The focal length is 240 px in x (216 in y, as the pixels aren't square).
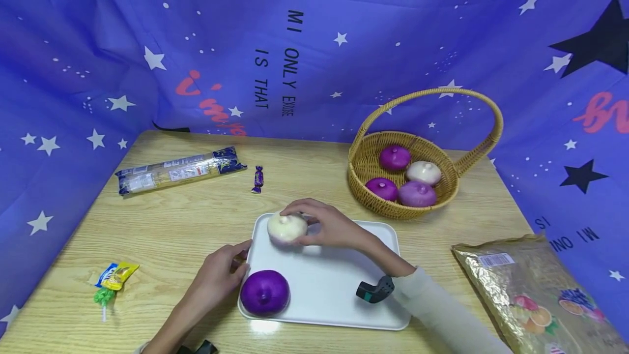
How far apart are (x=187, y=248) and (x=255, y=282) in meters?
0.181

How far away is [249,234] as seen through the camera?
0.510 metres

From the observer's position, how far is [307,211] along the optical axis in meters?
0.440

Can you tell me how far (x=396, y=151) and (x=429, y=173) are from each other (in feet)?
0.314

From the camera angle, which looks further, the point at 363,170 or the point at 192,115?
the point at 363,170

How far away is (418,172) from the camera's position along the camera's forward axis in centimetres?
58.3

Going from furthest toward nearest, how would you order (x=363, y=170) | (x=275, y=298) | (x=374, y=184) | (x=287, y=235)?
1. (x=363, y=170)
2. (x=374, y=184)
3. (x=287, y=235)
4. (x=275, y=298)

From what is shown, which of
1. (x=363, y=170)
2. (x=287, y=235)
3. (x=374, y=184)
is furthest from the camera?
(x=363, y=170)

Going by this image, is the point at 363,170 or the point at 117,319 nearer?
the point at 117,319

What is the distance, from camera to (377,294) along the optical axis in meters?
0.371

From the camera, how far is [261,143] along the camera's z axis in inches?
26.87

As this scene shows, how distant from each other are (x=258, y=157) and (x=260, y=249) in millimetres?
276

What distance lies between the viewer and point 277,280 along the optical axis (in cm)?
40.5

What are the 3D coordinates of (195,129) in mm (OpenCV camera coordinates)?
(-306, -149, 677)

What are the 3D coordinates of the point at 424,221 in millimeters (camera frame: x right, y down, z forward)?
(280, 115, 560)

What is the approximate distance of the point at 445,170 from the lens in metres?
0.590

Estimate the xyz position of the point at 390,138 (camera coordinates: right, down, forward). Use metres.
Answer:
(0.229, -0.114, 0.639)

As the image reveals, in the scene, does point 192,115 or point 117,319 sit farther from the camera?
point 192,115

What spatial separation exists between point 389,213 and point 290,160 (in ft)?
0.956

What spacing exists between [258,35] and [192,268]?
1.619 ft

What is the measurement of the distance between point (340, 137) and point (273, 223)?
1.167 feet

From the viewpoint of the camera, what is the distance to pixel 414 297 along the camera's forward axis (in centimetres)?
35.8

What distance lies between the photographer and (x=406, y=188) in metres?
0.550
